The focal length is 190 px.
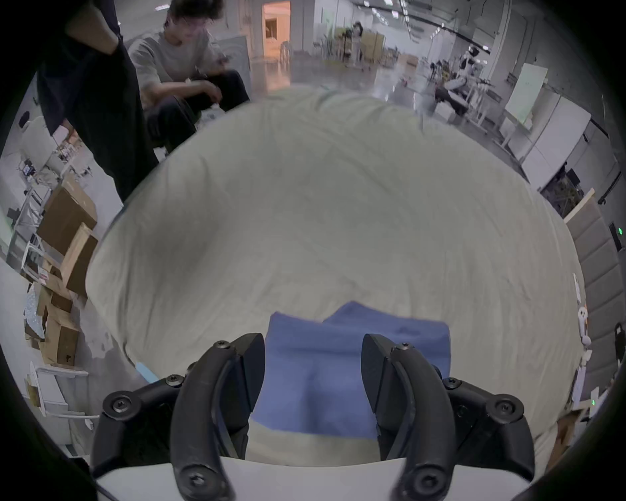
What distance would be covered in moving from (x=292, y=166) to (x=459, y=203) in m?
0.40

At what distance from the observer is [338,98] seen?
23.90 inches

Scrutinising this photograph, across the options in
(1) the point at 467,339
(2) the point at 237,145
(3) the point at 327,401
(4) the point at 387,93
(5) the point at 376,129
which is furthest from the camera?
(4) the point at 387,93

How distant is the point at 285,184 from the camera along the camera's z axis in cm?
35.1

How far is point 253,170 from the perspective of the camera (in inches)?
14.60

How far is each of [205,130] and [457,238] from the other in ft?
2.51

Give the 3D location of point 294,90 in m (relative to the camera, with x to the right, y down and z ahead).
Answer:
(-0.084, -0.714, 0.650)

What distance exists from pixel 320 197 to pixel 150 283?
13.41 inches

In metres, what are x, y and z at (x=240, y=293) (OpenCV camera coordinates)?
(-0.102, 0.060, 0.248)

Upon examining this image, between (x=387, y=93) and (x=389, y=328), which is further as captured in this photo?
(x=387, y=93)

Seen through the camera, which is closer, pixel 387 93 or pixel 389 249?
pixel 389 249

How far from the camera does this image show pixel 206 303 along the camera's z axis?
23.7cm

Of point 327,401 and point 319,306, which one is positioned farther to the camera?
point 319,306

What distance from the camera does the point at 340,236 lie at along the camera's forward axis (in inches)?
11.87

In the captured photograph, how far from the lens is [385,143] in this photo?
44.7 cm

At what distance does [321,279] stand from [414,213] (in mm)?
229

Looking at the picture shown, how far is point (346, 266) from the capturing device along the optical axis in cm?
27.8

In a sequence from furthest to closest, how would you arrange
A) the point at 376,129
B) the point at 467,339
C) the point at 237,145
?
the point at 376,129 → the point at 237,145 → the point at 467,339

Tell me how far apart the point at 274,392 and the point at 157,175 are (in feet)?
1.84

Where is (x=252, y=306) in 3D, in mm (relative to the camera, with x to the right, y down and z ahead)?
(-81, 76, 240)

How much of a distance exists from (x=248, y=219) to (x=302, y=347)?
219mm

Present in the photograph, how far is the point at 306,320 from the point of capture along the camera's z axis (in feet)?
0.76

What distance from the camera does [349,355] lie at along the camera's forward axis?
21.0 centimetres
